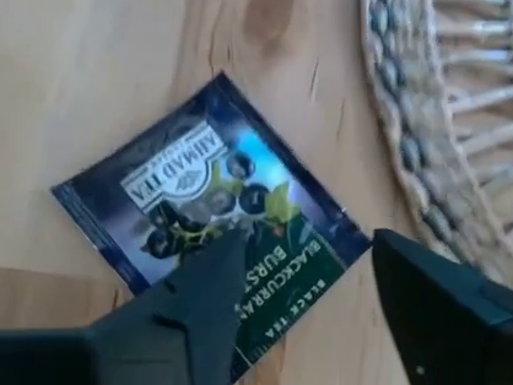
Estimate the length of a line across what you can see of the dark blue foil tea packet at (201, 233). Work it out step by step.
Physical size ≈ 6.4 cm
Opposite edges: (134, 293), (292, 154)
Size in pixels = √((292 − 134)² + (293 − 154)²) = 210 px
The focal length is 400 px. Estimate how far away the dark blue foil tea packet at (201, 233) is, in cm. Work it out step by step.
Distance = focal length × physical size ÷ size in pixels = 400 × 6.4 ÷ 210 = 12.2 cm
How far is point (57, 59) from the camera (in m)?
0.12
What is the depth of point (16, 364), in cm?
3.5
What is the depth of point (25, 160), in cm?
11.5
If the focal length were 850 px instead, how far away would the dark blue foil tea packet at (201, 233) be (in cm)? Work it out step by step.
Distance = focal length × physical size ÷ size in pixels = 850 × 6.4 ÷ 210 = 25.9 cm
